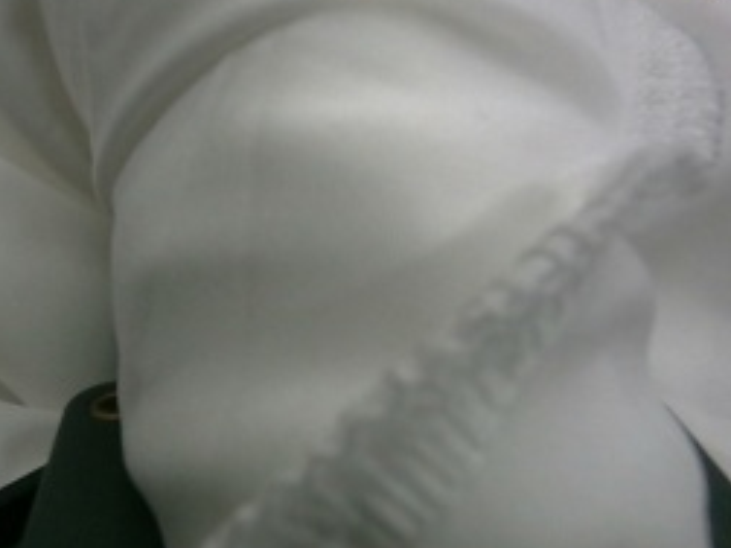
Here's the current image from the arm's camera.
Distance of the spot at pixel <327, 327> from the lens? 6.4 cm
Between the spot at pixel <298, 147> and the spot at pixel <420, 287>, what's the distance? 2.0 cm
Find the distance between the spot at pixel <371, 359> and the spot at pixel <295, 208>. 1.7 cm
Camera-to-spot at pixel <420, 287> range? 6.5 cm
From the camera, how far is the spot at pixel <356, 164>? 6.6 cm
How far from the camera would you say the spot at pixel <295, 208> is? 6.6 cm
